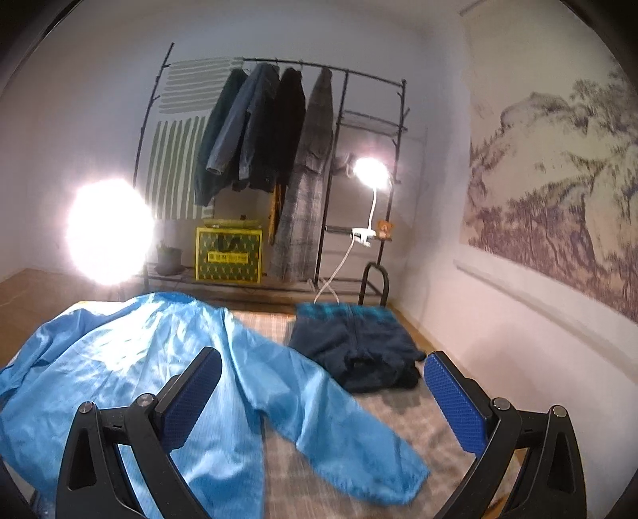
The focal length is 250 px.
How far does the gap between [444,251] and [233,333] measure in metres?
1.167

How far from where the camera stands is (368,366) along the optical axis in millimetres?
510

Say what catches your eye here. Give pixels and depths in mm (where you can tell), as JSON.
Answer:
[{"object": "clip lamp", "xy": [371, 172]}, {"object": "folded dark blue garment", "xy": [359, 351], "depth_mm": 525}]

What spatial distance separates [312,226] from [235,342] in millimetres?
749

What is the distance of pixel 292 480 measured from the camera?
0.799 feet

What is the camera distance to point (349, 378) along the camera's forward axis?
47.2 cm

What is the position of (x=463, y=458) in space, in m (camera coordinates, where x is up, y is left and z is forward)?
(-0.313, -0.245, 0.273)

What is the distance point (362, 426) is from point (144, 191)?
1.402m

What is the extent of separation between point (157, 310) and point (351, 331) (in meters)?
0.542

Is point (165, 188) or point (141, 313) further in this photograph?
point (165, 188)

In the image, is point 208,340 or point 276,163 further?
point 276,163

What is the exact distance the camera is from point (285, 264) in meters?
1.096

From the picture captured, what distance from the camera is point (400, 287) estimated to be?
1.711 m

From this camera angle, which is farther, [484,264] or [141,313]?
[484,264]

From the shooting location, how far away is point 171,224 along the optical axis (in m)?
1.130

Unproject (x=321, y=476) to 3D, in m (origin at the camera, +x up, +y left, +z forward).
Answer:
(-0.280, -0.003, 0.256)

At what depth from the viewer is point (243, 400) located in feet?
1.175

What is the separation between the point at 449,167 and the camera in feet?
3.772
